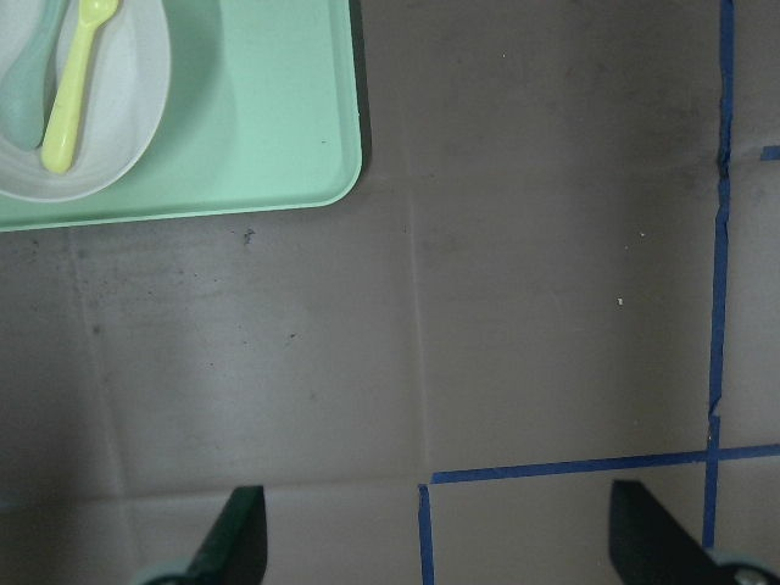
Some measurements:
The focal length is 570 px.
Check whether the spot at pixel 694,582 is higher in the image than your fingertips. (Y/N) N
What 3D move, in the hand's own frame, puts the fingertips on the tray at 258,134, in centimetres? 10.8 centimetres to the left, 14.3 centimetres up and 26.3 centimetres forward
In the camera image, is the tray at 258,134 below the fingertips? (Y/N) N
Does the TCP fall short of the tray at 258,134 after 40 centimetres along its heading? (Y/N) N
